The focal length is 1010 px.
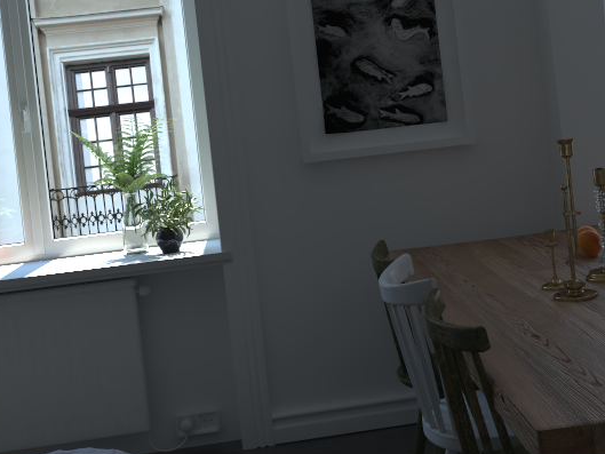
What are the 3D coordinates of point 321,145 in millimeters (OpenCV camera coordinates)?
(77, -320, 3968)

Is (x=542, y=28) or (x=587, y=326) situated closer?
(x=587, y=326)

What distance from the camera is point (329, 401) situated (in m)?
4.07

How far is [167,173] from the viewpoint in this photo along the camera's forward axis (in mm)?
4448

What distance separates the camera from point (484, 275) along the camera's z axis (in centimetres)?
307

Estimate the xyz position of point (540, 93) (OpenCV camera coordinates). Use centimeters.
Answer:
(96, -54, 397)

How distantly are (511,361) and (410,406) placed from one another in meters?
2.08

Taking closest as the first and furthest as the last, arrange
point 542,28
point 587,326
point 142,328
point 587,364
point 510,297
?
point 587,364
point 587,326
point 510,297
point 542,28
point 142,328

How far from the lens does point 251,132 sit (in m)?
3.95

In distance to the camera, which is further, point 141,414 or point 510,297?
point 141,414

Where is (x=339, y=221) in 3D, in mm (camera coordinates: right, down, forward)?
(146, -24, 4001)

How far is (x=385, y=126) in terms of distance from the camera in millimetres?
3967

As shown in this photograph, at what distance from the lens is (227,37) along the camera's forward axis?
12.8ft

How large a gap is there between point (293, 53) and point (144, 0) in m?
0.86

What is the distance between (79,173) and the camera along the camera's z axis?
4436mm

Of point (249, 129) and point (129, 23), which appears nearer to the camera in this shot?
point (249, 129)

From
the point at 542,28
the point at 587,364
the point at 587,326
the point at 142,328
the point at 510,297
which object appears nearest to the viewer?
the point at 587,364

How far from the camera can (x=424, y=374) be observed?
2.50 metres

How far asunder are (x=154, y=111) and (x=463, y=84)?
137cm

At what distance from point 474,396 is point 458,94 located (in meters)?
2.16

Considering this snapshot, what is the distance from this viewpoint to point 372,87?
13.0 ft

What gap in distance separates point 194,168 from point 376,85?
96 cm

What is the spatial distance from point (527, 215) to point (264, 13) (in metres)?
1.33
